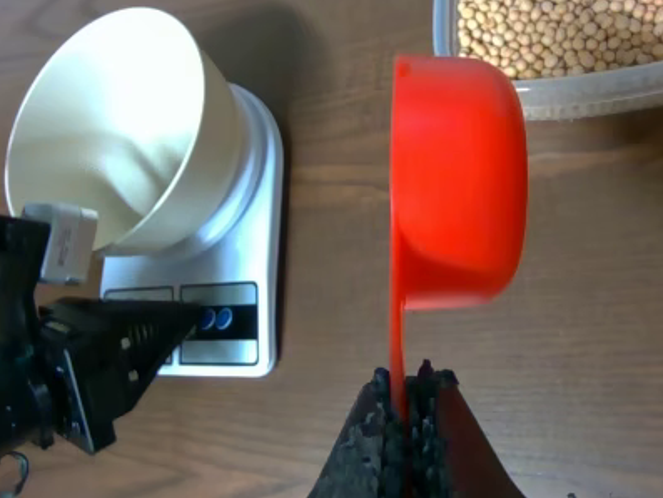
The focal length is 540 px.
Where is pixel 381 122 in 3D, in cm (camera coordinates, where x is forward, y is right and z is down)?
(37.6, 3.6, -8.9)

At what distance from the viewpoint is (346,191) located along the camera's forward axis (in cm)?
37.7

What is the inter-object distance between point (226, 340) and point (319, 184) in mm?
124

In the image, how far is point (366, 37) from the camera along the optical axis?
398 millimetres

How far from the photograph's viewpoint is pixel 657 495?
25.5cm

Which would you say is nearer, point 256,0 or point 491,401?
point 491,401

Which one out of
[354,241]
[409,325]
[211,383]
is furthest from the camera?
[211,383]

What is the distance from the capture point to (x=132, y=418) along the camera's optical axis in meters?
0.424

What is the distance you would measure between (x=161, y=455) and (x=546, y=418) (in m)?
0.270

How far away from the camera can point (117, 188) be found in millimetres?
421

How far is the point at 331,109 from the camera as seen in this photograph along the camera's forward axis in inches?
15.69

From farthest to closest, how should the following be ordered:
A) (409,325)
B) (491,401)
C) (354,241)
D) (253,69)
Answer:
1. (253,69)
2. (354,241)
3. (409,325)
4. (491,401)

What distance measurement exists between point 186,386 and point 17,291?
147 millimetres

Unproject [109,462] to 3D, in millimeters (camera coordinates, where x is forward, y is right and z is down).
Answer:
(426, -162, 157)

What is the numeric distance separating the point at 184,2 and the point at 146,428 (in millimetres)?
365

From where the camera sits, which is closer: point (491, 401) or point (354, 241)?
point (491, 401)

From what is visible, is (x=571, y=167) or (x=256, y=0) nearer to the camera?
(x=571, y=167)

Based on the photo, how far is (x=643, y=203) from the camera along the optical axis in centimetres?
28.4

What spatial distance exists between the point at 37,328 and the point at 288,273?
15.0 centimetres

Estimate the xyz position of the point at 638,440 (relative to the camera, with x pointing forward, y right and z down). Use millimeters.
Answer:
(263, 157, 98)

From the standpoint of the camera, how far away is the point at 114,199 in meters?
0.416

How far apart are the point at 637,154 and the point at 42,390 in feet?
1.133

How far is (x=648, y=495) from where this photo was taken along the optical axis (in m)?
0.256
